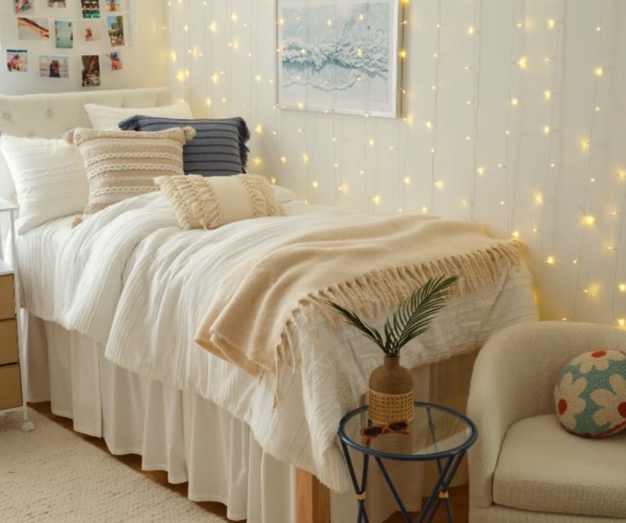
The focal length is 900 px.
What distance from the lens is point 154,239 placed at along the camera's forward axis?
116 inches

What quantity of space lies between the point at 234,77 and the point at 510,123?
1512 mm

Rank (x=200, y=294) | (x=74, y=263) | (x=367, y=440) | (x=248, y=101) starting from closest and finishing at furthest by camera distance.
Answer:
(x=367, y=440)
(x=200, y=294)
(x=74, y=263)
(x=248, y=101)

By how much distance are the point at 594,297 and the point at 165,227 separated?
142 centimetres

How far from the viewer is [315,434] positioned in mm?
2289

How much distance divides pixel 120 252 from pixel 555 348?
1.41 m

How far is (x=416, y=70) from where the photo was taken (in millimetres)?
3251

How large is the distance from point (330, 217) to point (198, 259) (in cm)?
60

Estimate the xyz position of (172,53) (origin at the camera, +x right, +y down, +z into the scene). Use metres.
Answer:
(-0.68, -1.00, 4.38)

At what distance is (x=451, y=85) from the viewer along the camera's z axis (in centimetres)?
315

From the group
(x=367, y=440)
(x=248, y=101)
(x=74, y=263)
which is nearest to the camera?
(x=367, y=440)

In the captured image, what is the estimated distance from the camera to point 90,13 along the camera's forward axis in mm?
4087

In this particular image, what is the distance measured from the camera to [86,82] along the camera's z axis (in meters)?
4.15

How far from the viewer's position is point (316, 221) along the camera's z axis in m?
3.06

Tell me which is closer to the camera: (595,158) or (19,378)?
(595,158)

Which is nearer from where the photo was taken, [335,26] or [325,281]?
[325,281]

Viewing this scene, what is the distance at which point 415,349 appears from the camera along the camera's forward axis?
8.52 feet

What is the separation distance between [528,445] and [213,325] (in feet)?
3.02

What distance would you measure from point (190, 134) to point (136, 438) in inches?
48.3

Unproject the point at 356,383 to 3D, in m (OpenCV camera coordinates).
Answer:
(0.12, 0.33, 2.39)

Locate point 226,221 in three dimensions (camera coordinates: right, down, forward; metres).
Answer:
(-0.30, -0.14, 3.13)

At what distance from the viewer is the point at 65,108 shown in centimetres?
391

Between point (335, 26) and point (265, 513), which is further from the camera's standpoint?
point (335, 26)
